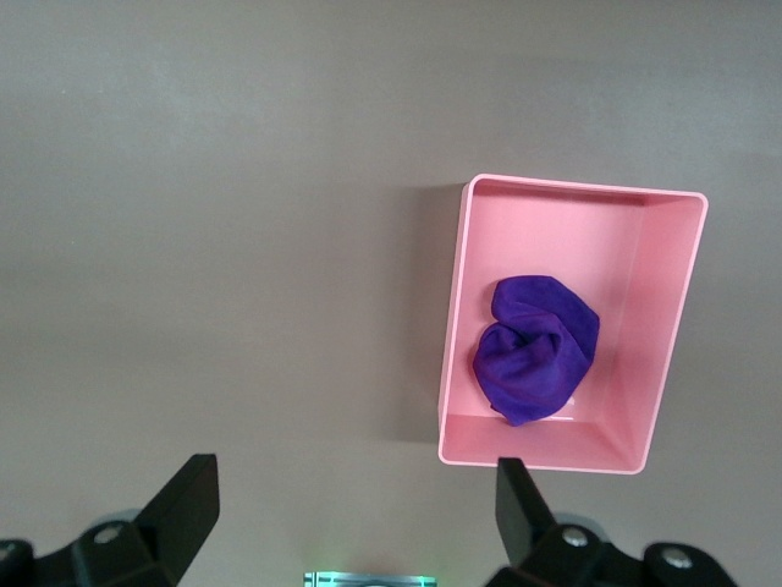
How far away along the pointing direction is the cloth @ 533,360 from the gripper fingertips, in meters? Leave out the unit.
0.390
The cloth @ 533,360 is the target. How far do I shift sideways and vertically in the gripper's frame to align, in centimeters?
18.0 to the right; 6.3 down
